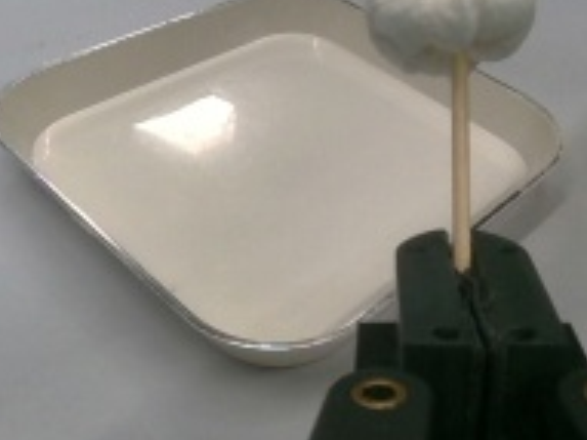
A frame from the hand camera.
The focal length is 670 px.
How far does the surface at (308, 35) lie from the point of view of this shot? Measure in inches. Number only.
11.7
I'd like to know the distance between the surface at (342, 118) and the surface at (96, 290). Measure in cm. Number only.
11.1
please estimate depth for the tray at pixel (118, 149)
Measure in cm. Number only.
24.0
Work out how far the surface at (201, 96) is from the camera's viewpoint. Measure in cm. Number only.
26.3
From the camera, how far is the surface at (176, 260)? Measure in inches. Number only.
8.0
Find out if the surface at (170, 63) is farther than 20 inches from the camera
No.
